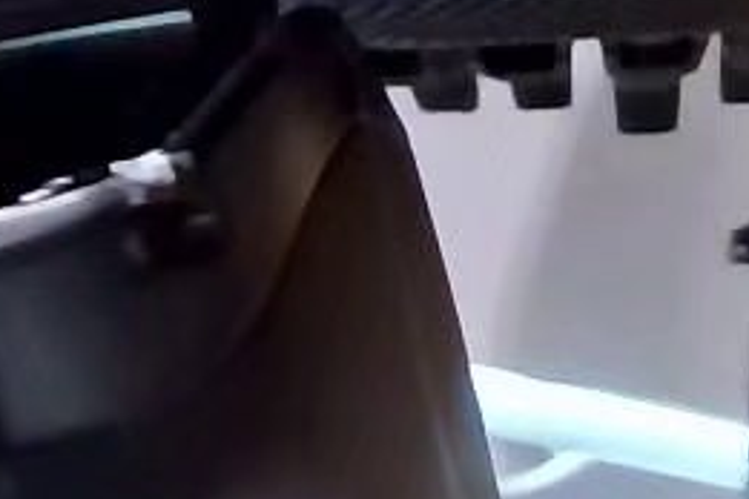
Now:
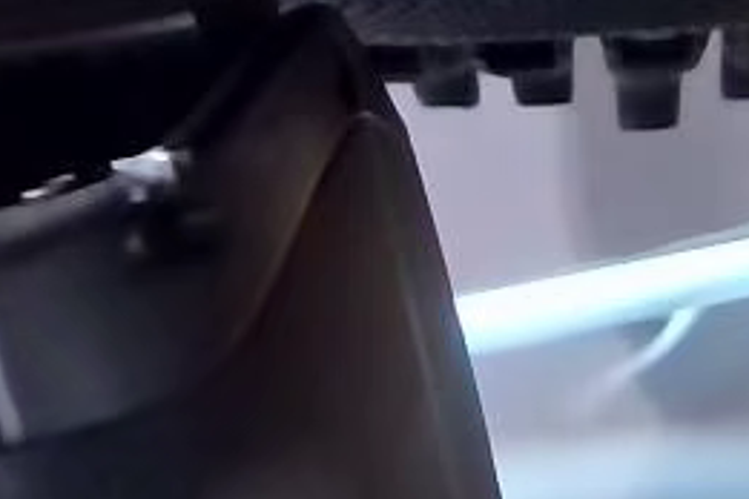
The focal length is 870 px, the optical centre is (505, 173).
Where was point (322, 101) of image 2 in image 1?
on the gripper
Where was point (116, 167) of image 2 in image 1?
on the gripper
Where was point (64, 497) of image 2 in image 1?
on the gripper
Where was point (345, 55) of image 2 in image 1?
on the gripper
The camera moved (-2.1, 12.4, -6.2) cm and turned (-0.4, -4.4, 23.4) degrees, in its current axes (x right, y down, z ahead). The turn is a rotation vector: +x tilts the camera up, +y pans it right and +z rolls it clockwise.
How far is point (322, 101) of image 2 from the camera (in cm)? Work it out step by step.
Same point in image 1: it moves with the camera, so can't triangulate
Depth by eye ≈ 6.6 cm
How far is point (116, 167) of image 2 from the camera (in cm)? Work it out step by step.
Same point in image 1: it moves with the camera, so can't triangulate
Depth by eye ≈ 5.0 cm
